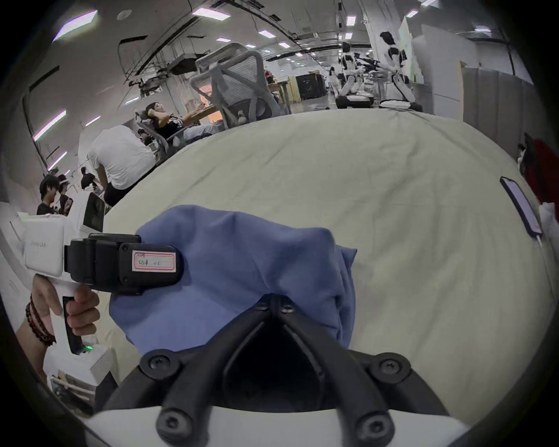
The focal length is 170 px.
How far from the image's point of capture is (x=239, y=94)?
0.843 m

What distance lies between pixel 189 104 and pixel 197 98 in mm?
455

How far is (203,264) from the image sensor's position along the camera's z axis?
0.447 feet

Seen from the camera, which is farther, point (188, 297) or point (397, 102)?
point (397, 102)

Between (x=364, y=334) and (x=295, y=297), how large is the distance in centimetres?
6.4

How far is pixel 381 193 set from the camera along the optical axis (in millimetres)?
187

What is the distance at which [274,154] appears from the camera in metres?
0.366

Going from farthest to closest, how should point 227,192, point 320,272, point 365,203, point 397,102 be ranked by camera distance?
point 397,102 > point 227,192 > point 365,203 > point 320,272

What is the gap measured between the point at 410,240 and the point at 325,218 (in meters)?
0.096

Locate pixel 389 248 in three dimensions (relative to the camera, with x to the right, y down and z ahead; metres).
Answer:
(0.104, 0.023, 0.133)

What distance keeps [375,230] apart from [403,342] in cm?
11.0

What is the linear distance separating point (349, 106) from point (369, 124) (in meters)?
3.055

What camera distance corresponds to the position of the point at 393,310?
9.5 centimetres

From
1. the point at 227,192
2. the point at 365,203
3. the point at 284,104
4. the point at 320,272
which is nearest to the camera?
the point at 320,272

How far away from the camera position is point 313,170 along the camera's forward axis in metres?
0.266

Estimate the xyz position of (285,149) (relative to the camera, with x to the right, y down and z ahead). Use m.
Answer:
(0.015, -0.177, 0.371)

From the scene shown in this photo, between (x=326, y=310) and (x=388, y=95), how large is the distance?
388.5 centimetres

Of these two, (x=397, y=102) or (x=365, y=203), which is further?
(x=397, y=102)

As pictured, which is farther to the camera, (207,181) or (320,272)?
(207,181)

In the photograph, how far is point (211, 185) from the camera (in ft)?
1.082

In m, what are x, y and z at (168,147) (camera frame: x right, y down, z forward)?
(-1.135, -0.783, 1.335)

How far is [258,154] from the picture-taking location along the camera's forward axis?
392mm

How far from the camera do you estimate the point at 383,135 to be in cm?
32.8
